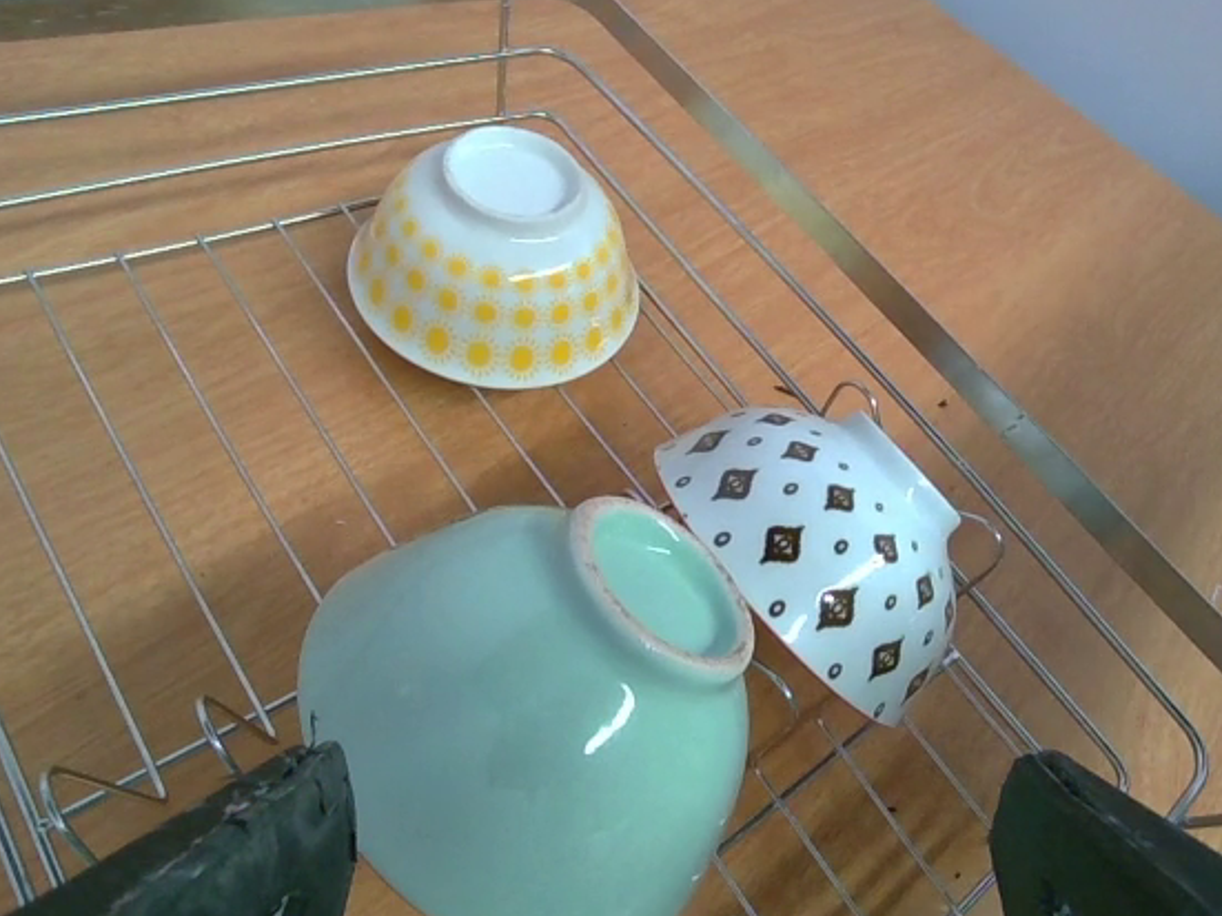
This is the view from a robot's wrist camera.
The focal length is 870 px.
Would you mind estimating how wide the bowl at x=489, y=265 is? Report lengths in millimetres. 105 mm
